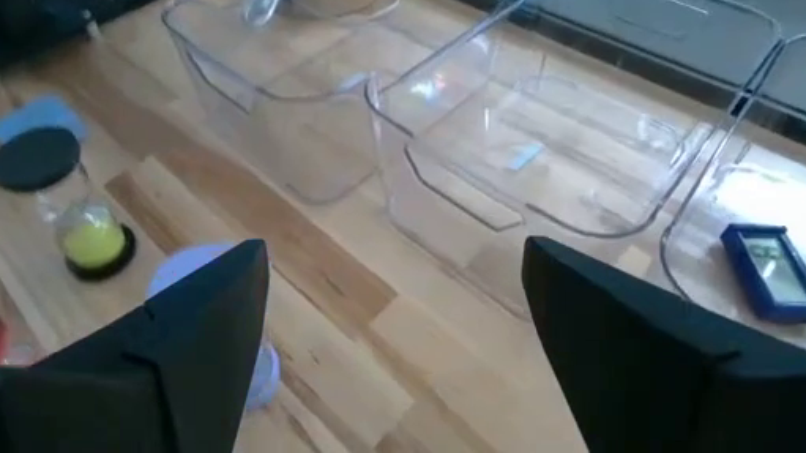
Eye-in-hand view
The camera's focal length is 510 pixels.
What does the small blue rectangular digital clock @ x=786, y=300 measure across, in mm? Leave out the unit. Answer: 40
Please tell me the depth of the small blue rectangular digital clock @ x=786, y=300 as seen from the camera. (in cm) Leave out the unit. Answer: 30.2
